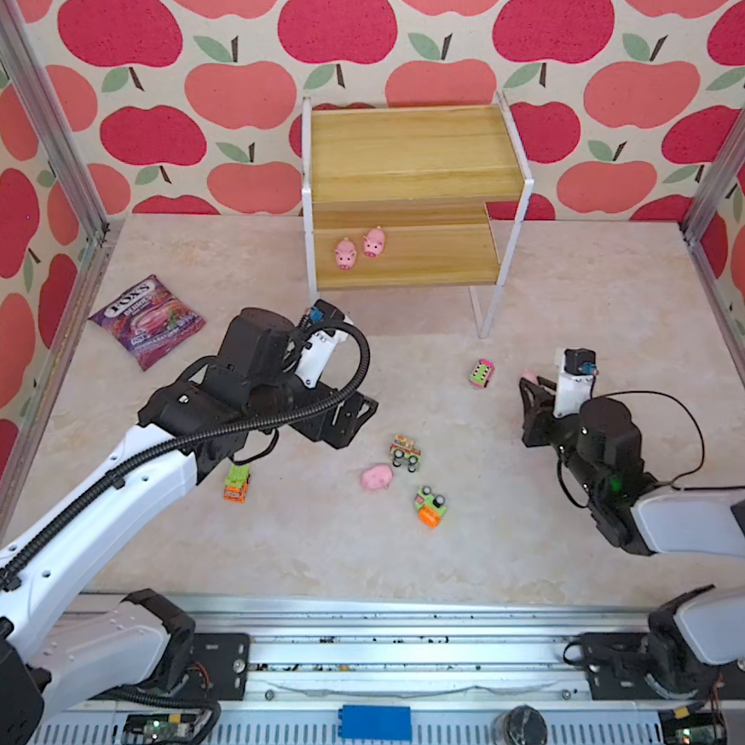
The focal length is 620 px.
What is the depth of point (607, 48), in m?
1.007
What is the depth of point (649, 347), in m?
1.059
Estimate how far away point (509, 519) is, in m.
0.872
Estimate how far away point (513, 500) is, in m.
0.896
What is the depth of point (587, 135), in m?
1.129
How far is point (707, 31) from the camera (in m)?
0.982
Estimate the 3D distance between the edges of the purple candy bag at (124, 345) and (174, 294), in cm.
11.8
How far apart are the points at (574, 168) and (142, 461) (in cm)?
95.8
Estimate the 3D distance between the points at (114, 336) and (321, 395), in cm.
51.9
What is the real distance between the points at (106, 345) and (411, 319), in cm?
51.9
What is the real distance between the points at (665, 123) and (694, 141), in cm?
7.1
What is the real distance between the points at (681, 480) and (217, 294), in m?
0.784
